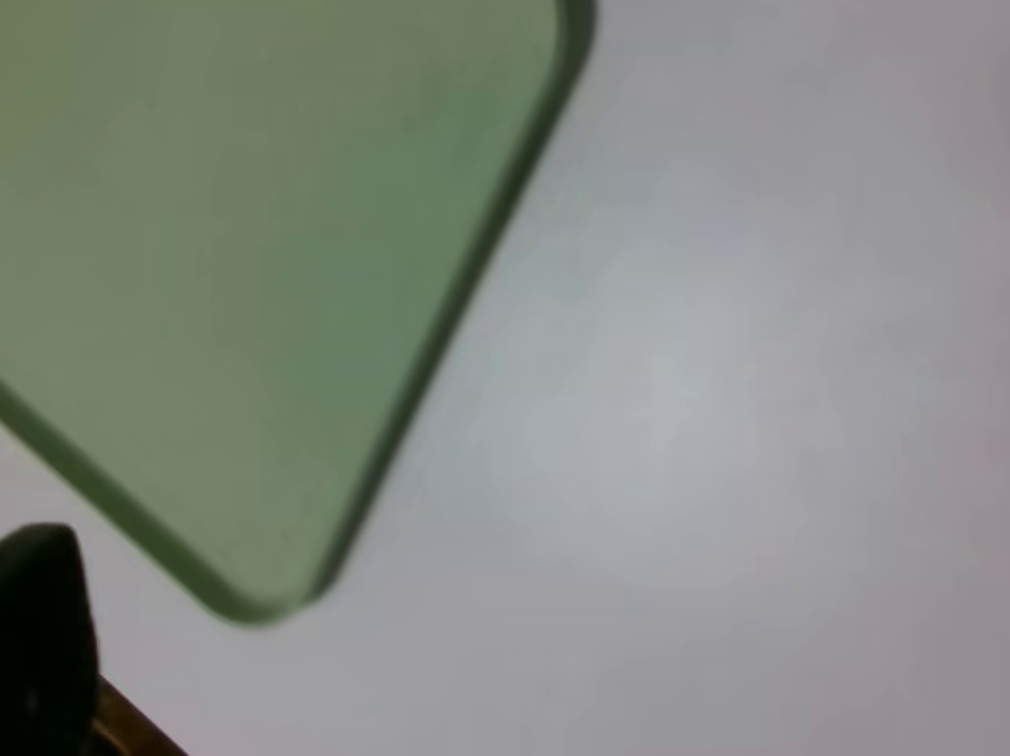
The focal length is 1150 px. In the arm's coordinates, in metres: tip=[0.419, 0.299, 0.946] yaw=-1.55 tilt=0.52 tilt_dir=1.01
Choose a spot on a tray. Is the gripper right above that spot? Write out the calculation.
Tray: pixel (179, 198)
Where the gripper would land: (860, 335)
Error right in the image ≈ -0.239 m
Error up in the image ≈ 0.037 m
Image right, in the arm's axes = (cos(yaw), sin(yaw)) = (cos(-1.55), sin(-1.55)) = (0.021, -1.000)
Image up, in the arm's axes = (-sin(yaw), cos(yaw)) = (1.000, 0.021)
Move = error right · image right + error up · image up = -0.239 · (0.021, -1.000) + 0.037 · (1.000, 0.021) = (0.032, 0.240) m
New position = tip + move = (0.419, 0.299) + (0.032, 0.240) = (0.451, 0.539) m
Distance to move = √(0.032² + 0.240²) = 0.242 m
Lined up (within 0.02 m)? 0.242 ≥ 0.02, so no
